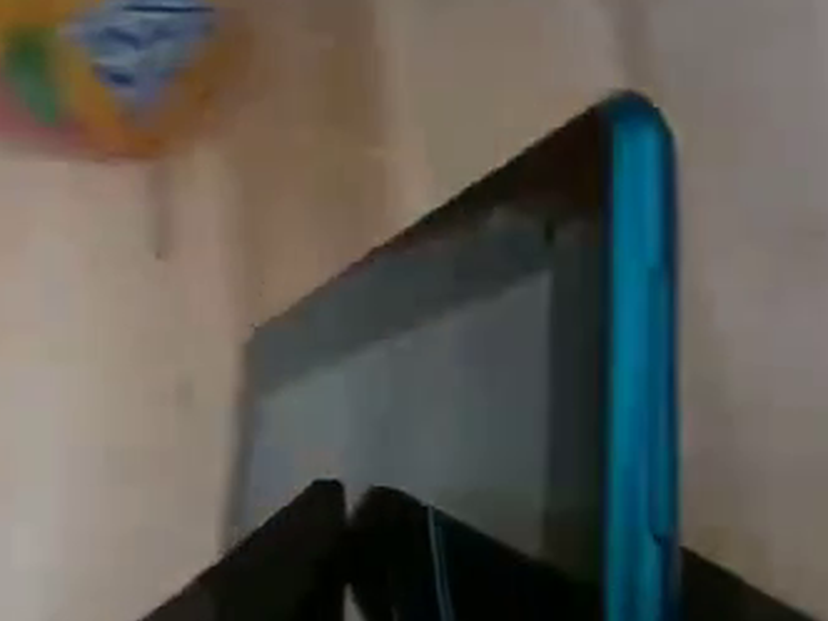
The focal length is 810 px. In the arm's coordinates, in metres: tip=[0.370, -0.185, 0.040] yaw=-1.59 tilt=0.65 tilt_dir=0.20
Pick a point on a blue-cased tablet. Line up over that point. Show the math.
Blue-cased tablet: pixel (562, 402)
Spot straight below the gripper: (455, 526)
Offset right in the picture ≈ 0.013 m
Offset up in the picture ≈ 0.005 m
Picture right, in the arm's axes = (cos(yaw), sin(yaw)) = (cos(-1.59), sin(-1.59)) = (-0.019, -1.000)
Picture up, in the arm's axes = (-sin(yaw), cos(yaw)) = (1.000, -0.019)
Move = offset right × picture right + offset up × picture up = 0.013 × (-0.019, -1.000) + 0.005 × (1.000, -0.019) = (0.005, -0.013) m
New position = tip + move = (0.370, -0.185) + (0.005, -0.013) = (0.375, -0.198) m
Length of the move = √(0.005² + (-0.013)²) = 0.014 m
Already lined up (within 0.02 m)? 0.014 < 0.02, so yes
